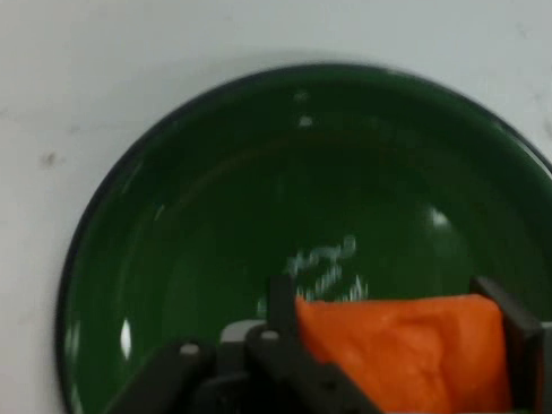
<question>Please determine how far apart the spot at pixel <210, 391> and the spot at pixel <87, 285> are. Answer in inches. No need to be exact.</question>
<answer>7 inches</answer>
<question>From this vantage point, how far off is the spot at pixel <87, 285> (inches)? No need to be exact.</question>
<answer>12 inches</answer>
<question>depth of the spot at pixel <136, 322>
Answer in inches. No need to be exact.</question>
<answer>12 inches</answer>
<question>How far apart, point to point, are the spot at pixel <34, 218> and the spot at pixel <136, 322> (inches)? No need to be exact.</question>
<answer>3 inches</answer>
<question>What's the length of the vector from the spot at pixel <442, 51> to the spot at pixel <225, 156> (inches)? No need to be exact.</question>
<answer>5 inches</answer>
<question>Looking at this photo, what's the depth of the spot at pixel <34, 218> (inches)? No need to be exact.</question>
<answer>13 inches</answer>
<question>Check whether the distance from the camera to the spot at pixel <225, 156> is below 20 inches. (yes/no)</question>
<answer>yes</answer>
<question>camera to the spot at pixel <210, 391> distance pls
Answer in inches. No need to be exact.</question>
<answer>5 inches</answer>
